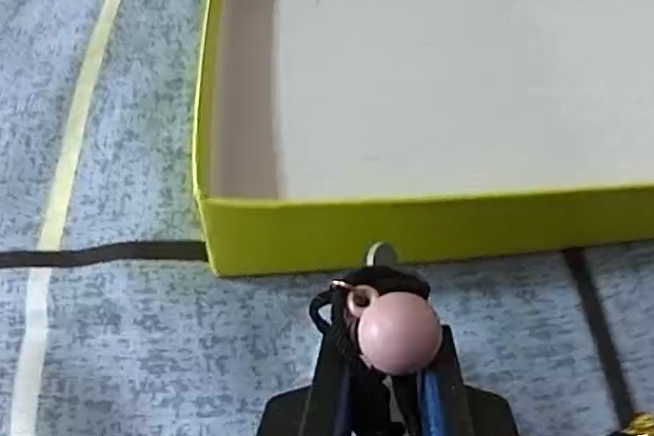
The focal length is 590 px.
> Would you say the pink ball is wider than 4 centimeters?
no
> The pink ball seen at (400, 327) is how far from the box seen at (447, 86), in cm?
12.6
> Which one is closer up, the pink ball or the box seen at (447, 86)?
pink ball
